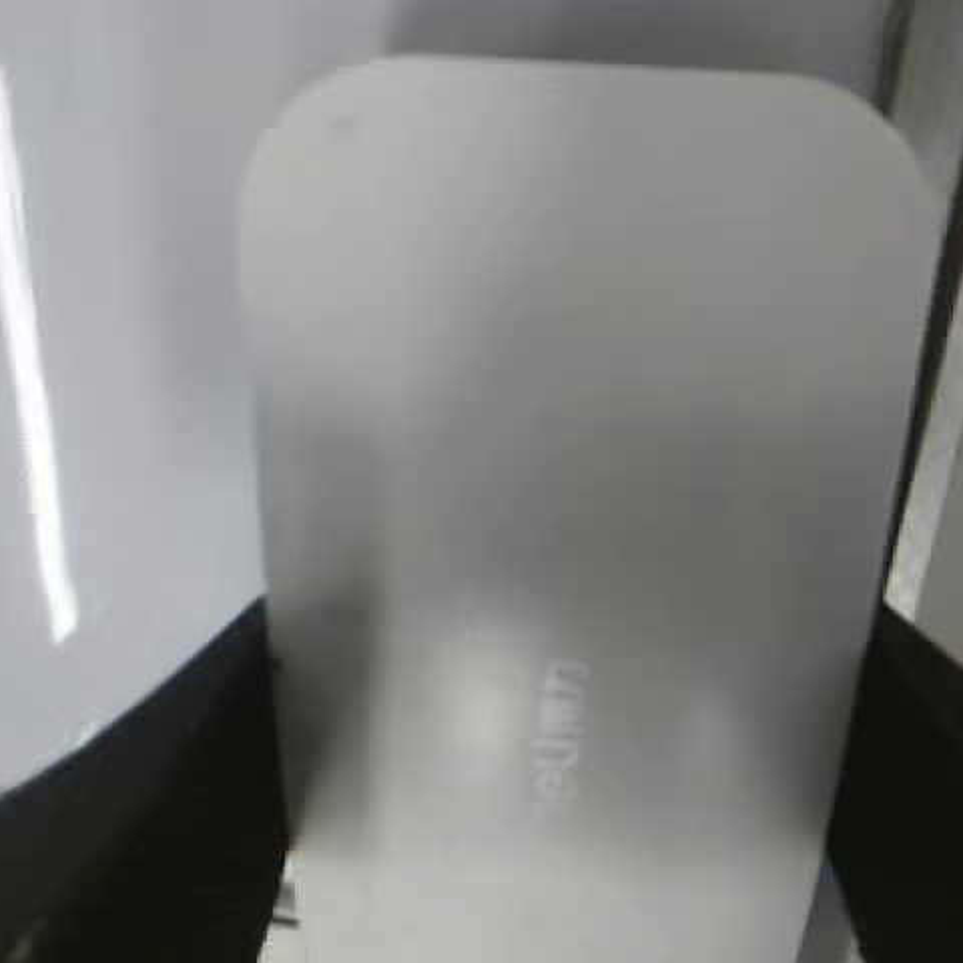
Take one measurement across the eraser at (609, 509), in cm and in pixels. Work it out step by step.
Actual size: about 6.0 cm
Endpoints: (263, 509), (887, 509)
Size in the image = 887 - 263 = 624 px
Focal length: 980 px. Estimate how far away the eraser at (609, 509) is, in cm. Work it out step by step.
Distance = focal length * actual size / size in the image = 980 * 6.0 / 624 = 9.4 cm
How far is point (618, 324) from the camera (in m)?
0.09
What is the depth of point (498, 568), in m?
0.09
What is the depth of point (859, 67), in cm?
11.4
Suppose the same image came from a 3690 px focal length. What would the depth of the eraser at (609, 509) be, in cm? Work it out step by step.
Distance = focal length * actual size / size in the image = 3690 * 6.0 / 624 = 35.5 cm
